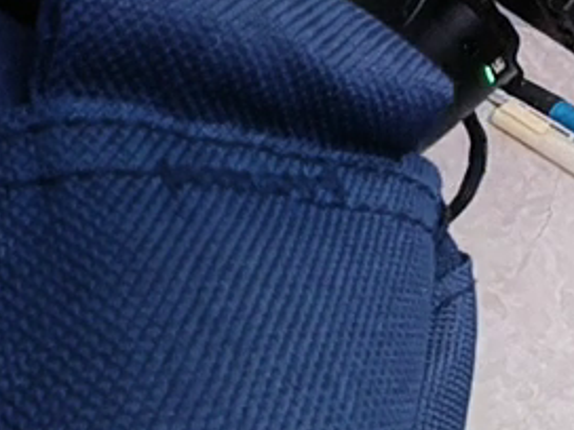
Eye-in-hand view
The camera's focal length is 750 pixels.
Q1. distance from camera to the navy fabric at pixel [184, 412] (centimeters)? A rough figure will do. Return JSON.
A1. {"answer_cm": 5}

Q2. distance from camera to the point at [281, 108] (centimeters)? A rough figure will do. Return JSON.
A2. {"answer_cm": 6}

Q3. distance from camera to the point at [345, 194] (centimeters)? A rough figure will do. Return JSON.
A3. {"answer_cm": 7}

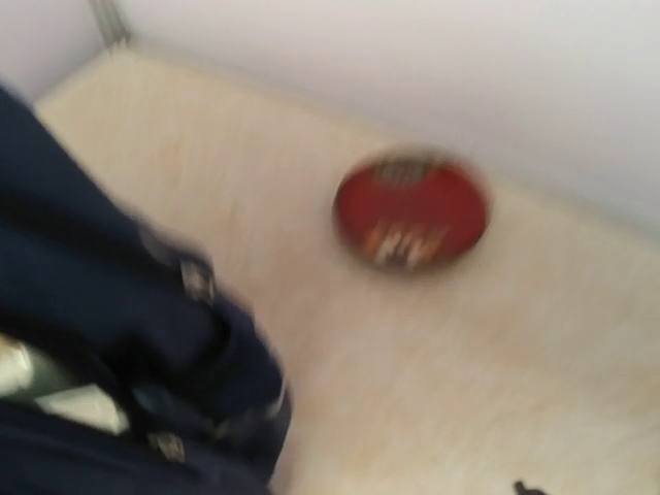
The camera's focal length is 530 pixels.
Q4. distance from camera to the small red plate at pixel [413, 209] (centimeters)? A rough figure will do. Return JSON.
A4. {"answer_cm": 56}

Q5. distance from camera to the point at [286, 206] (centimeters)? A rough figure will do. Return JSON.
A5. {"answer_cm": 58}

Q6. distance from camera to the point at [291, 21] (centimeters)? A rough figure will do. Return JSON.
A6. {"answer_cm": 63}

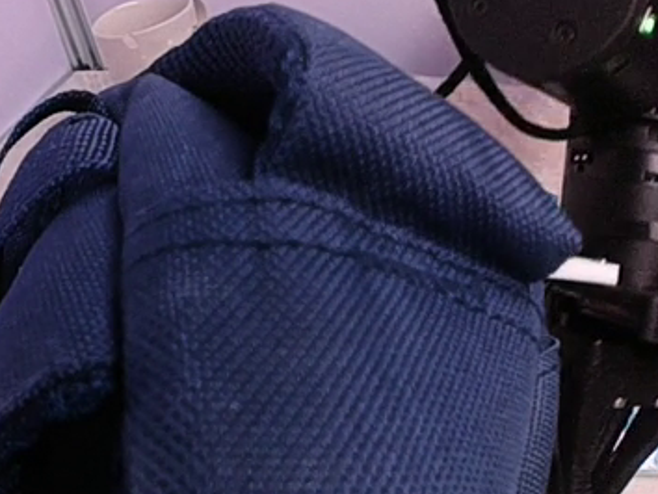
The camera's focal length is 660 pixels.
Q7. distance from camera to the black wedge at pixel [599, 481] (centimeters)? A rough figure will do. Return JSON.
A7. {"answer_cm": 22}

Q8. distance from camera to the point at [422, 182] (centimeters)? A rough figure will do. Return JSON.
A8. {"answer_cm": 7}

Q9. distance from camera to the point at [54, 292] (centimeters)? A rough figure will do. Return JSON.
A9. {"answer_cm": 6}

